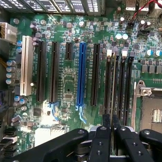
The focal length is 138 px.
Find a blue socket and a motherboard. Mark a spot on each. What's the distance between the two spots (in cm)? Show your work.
Blue socket: at (81, 74), depth: about 19.7 cm
Motherboard: at (68, 89), depth: about 20.5 cm
Difference across the image: about 3.0 cm
Depth difference = 20.5 - 19.7 = 0.8 cm
Distance = sqrt(difference across the image^2 + depth difference^2) = sqrt(3.0^2 + 0.8^2) = 3.1 cm
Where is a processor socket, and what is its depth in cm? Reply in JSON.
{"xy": [158, 112], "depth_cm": 20.1}
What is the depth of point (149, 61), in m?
0.199
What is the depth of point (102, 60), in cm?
20.2
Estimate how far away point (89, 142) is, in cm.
9.8
